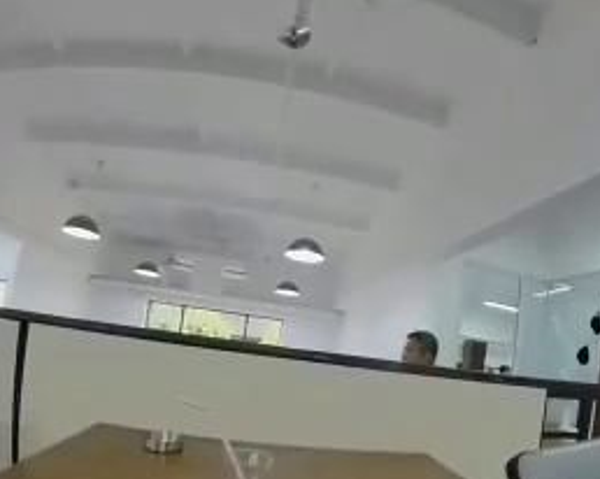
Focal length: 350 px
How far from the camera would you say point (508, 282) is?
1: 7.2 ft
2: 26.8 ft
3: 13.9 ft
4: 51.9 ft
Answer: 3
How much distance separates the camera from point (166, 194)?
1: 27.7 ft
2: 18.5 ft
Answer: 2
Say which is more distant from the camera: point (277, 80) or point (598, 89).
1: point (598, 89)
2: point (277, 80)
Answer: 2
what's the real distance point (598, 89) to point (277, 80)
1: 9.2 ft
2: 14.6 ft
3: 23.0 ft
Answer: 1
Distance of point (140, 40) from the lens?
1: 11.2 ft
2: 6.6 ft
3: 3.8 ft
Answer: 1
